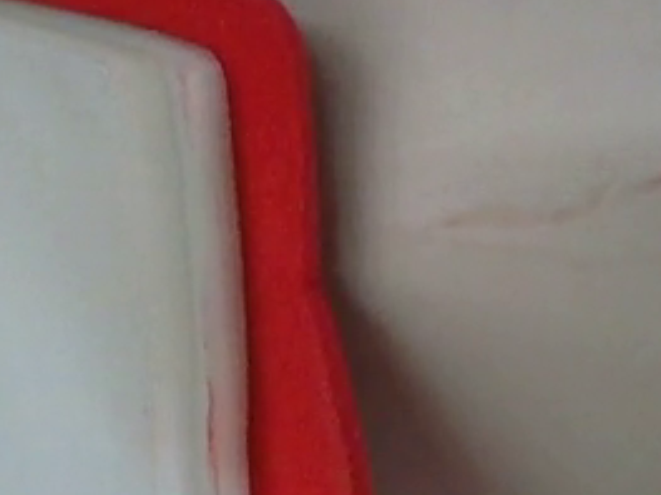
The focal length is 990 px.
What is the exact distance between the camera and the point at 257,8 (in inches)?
3.98

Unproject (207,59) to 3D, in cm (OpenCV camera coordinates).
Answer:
(-1.3, -1.9, 10.4)

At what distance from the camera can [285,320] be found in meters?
0.111

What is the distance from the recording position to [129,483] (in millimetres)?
127

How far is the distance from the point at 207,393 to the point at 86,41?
1.63 inches

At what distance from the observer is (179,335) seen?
0.114m

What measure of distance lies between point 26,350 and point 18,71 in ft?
0.122

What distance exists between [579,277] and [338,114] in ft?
0.099

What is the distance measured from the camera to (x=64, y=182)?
0.116 m

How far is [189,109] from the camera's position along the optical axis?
0.104m

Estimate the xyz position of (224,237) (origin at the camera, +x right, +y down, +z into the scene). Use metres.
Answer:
(-0.012, -0.001, 0.109)

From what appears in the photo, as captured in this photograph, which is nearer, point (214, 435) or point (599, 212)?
point (599, 212)

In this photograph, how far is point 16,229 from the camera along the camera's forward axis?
12.3 cm

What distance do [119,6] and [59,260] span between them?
0.031 metres

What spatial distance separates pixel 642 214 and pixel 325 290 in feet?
0.123

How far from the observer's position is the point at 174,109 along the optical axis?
0.105 metres

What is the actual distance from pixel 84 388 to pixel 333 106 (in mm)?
51

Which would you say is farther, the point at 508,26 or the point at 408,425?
the point at 408,425

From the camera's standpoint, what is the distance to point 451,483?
0.365ft

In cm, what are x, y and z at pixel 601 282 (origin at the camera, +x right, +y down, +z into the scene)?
(2.6, 0.3, 9.4)

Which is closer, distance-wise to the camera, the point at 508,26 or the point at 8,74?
the point at 508,26
